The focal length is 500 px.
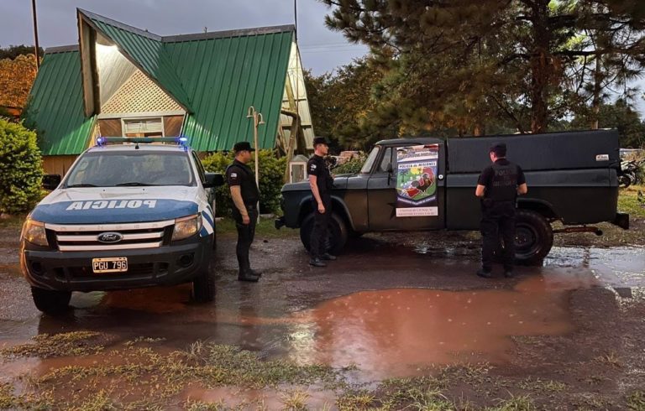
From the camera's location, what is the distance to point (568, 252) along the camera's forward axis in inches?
320

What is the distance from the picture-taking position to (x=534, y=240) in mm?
7078

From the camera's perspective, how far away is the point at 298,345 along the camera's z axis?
14.0ft

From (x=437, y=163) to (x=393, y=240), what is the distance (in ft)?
7.70

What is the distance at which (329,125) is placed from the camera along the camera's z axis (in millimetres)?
34500

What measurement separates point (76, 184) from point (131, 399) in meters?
3.21

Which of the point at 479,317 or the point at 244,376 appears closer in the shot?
the point at 244,376

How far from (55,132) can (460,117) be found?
42.0 feet

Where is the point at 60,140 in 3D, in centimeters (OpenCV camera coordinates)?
(-823, -205, 1580)

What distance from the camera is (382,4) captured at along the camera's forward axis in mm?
9656

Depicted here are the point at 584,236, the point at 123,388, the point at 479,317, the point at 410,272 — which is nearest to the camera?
the point at 123,388

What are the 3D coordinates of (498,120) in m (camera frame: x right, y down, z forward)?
(4.20, -2.04, 12.00)

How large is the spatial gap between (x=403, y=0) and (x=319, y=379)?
292 inches

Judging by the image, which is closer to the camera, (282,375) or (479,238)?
(282,375)

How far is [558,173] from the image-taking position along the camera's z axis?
6.97 metres

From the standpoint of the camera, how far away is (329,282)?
21.1ft

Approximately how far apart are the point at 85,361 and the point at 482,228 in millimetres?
4721

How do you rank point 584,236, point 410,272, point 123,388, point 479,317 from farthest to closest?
point 584,236 > point 410,272 > point 479,317 > point 123,388

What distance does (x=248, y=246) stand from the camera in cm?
630

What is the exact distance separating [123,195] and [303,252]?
152 inches

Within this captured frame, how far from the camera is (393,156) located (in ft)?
25.3

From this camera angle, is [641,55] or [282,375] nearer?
[282,375]

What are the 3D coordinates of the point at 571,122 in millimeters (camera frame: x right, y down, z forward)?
(6230, -2091, 12570)
